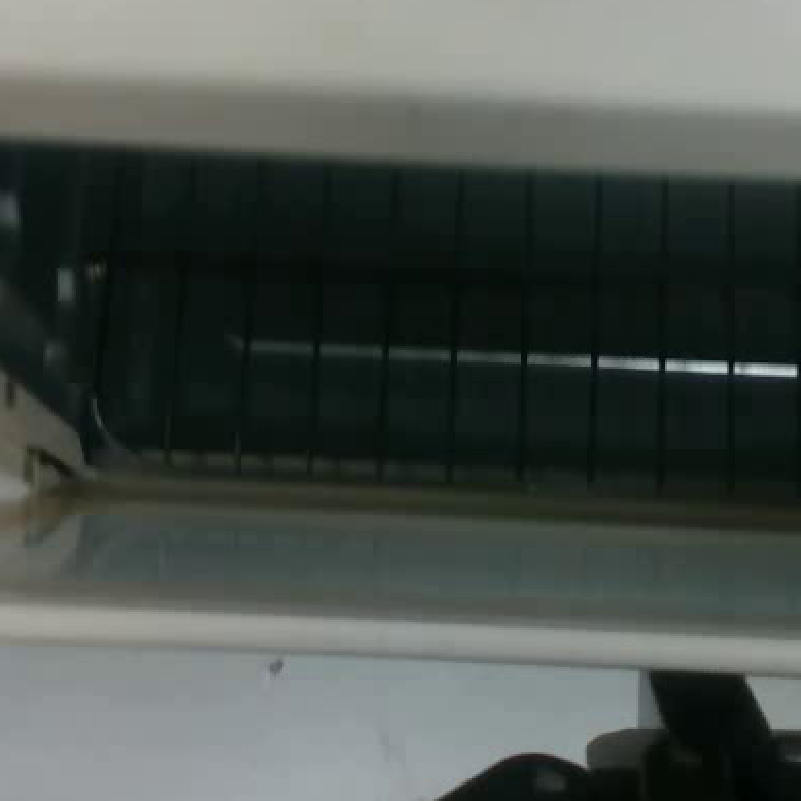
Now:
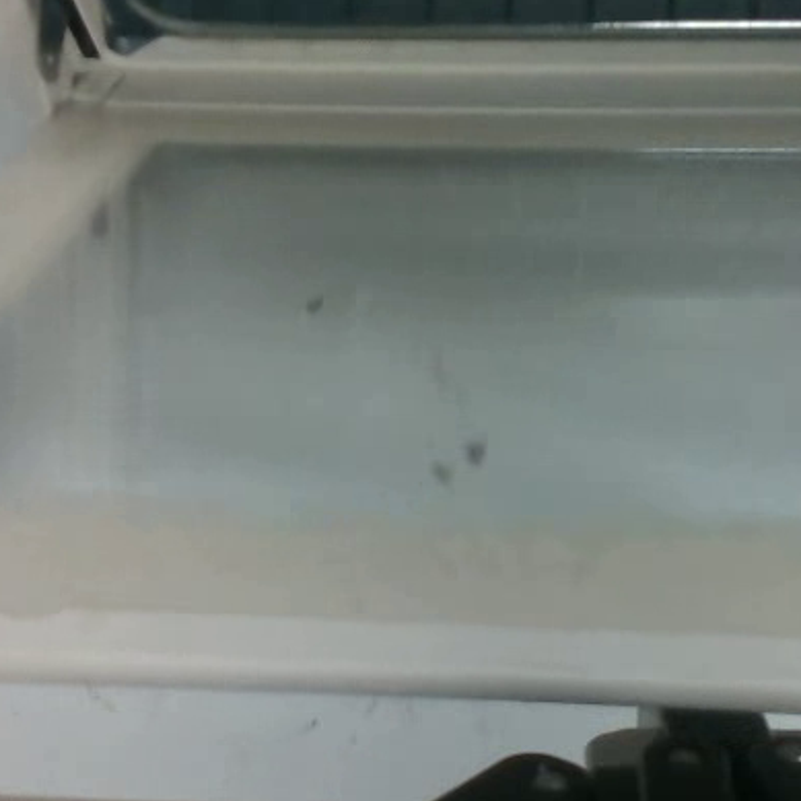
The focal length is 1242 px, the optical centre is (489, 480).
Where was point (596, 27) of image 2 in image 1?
[524, 473]
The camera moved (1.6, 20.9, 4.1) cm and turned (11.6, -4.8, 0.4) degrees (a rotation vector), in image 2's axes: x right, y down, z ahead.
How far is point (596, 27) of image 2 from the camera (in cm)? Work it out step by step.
Same point in image 1: (524, 473)
Lens distortion: small
Corrected for the turn = (524, 473) rotated by (-11.6, 4.8, -0.4) degrees = (632, 728)
Parallax in y = 728 − 27 = 701 px
Pixels from centre = 728 − 480 = 248 px
Depth = (focal length × move down − pixels from centre × move ahead) / parallax = (1242 × 20.9 − 248 × 4.1) / 701 = (25957.8 − 1016.8) / 701 = 24941 / 701 = 35.6 cm
